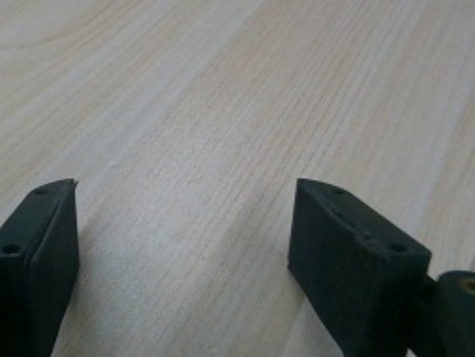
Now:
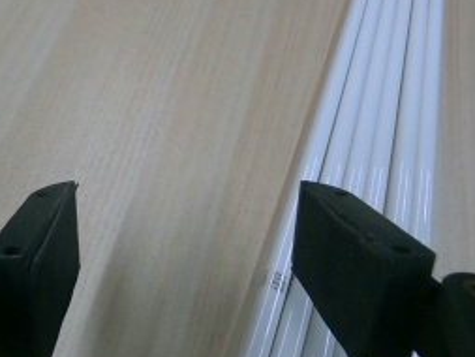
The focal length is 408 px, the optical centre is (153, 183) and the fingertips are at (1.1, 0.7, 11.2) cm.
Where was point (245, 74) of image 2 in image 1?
[465, 62]
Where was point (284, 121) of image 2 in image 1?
out of view
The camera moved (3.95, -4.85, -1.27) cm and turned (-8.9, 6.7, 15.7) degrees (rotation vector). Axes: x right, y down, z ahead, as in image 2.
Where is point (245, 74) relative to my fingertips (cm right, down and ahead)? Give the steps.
Same point in image 1: (465, 62)
Lens distortion: small
Corrected for the turn = (465, 62) rotated by (8.9, -6.7, -15.7) degrees = (364, -74)
Disparity in y = -74 - 74 = -148 px
Pixels from centre = -74 - 183 = -257 px
Depth = (focal length · move down - pixels from centre · move ahead) / disparity = (408 · (-4.85) - (-257) · (-1.27)) / (-148) = (-1978.8 - 326.39) / (-148) = -2305.19 / (-148) = 15.6 cm
Right of the camera = (x - centre x) · depth / focal length = (245 - 153) · 15.6 / 408 = 3.5 cm
Down from the camera = (y - centre y) · depth / focal length = (74 - 183) · 15.6 / 408 = -4.2 cm
Offset = (right, down, depth) - fingertips = (3.5, -4.2, 15.6) - (1.1, 0.7, 11.2) = (2.4, -4.9, 4.4) cm
Is that point where the fingertips would close? no
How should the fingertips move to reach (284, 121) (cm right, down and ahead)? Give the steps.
Same point in image 1: out of view, so can't triangulate
Depth by eye ≈ 15.1 cm
Right of the camera = (x - centre x) · depth / focal length = (284 - 153) · 15.1 / 408 = 4.8 cm
Down from the camera = (y - centre y) · depth / focal length = (121 - 183) · 15.1 / 408 = -2.3 cm
Offset = (right, down, depth) - fingertips = (4.8, -2.3, 15.1) - (1.1, 0.7, 11.2) = (3.7, -3.0, 3.9) cm
Is that point where the fingertips would close? no
